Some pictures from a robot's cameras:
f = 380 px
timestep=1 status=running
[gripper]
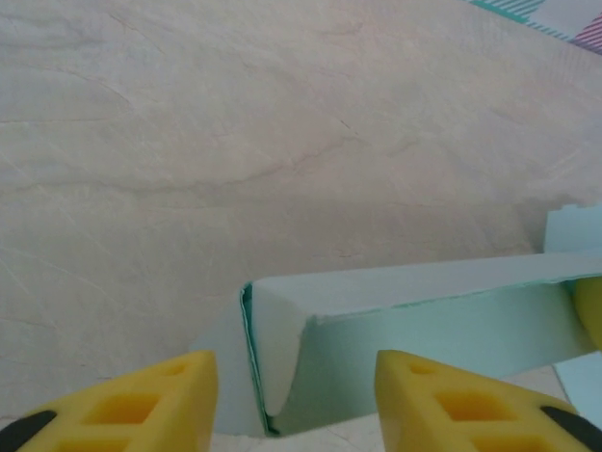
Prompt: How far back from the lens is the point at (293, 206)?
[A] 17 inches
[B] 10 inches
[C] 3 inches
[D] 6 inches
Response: B

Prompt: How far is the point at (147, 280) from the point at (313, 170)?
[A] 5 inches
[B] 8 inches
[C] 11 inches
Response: A

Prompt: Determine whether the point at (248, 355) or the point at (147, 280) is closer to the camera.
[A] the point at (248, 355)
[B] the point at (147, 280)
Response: A

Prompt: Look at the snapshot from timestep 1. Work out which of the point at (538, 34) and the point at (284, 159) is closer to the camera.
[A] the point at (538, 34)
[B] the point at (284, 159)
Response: B

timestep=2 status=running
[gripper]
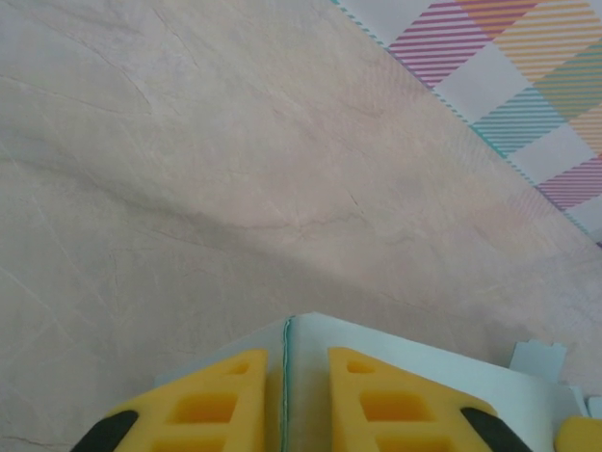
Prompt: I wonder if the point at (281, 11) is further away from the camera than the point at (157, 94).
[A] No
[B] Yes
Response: B

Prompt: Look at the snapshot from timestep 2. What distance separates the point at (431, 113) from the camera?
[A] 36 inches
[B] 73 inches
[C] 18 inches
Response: C

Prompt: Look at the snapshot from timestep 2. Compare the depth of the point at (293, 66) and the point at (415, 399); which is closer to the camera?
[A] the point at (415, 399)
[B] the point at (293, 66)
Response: A

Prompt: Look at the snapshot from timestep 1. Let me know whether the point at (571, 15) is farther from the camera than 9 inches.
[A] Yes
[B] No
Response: A

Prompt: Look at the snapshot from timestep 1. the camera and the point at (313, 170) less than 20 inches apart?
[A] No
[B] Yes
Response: B

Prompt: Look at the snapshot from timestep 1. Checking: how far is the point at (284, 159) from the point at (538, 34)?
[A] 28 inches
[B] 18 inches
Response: B

